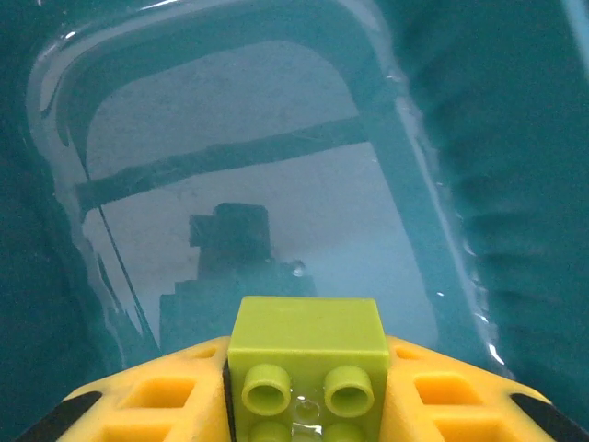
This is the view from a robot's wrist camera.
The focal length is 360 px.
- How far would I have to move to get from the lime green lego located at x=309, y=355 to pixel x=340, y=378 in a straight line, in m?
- 0.007 m.
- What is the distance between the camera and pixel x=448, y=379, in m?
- 0.069 m.
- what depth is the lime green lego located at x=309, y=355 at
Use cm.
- 6.9 cm.
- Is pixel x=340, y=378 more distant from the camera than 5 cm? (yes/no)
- Yes.
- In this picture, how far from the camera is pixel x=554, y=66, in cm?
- 9.4 cm.
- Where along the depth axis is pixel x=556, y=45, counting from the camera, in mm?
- 92 mm.
